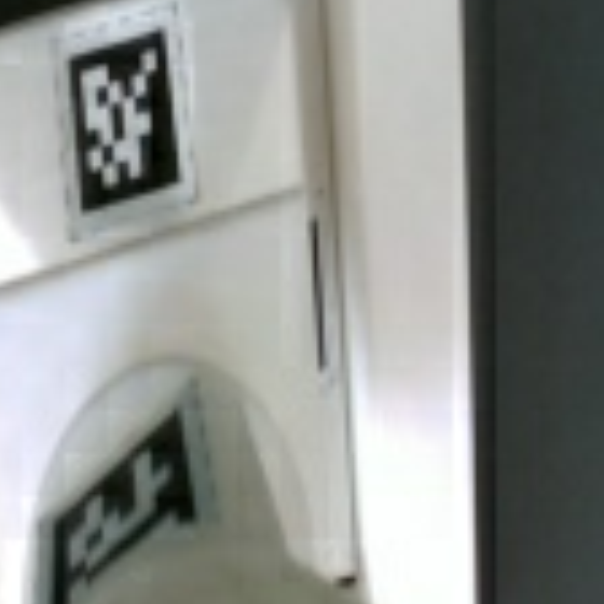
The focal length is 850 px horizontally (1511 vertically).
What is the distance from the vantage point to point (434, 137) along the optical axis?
0.562ft

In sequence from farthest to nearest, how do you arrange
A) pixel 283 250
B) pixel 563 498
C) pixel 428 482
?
1. pixel 563 498
2. pixel 428 482
3. pixel 283 250

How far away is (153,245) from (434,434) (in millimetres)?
76

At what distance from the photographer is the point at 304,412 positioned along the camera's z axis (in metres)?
0.140

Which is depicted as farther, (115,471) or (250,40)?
(250,40)

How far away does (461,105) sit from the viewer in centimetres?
17.1

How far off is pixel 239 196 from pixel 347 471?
51 millimetres

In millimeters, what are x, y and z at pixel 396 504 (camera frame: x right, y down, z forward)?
(20, 25, 187)

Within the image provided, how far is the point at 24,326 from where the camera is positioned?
5.08 inches

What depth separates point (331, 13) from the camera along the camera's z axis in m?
0.179

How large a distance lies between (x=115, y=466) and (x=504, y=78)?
0.122 meters

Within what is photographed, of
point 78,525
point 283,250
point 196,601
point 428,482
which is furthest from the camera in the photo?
point 428,482

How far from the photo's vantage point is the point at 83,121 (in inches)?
6.75

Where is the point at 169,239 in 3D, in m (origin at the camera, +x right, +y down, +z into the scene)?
(-0.021, -0.006, 0.132)

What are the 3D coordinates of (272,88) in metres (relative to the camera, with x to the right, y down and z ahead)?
(-0.006, -0.025, 0.178)

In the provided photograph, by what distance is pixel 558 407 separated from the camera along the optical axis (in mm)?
225

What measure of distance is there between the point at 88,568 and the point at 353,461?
0.106 meters

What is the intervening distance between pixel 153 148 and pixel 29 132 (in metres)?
0.026

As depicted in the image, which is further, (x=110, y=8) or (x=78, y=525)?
(x=110, y=8)

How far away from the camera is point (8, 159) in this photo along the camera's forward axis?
0.170 metres

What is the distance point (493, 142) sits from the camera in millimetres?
209

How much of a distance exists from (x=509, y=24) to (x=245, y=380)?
0.097 m

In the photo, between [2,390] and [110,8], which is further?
[110,8]
